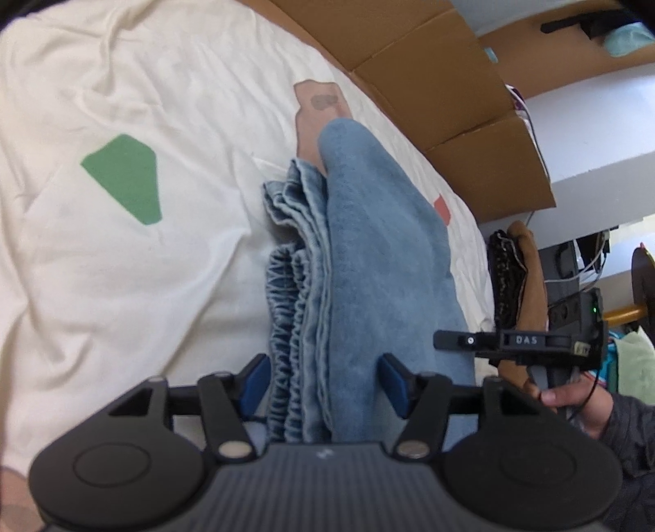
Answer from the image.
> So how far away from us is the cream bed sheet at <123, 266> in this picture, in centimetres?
12.5
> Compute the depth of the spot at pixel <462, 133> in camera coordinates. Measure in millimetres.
451
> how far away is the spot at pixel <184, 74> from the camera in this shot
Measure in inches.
6.3
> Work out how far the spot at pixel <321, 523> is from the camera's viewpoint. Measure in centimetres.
3.7
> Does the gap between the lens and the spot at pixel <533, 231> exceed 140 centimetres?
No.
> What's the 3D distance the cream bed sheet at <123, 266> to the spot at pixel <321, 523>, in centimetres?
14.1
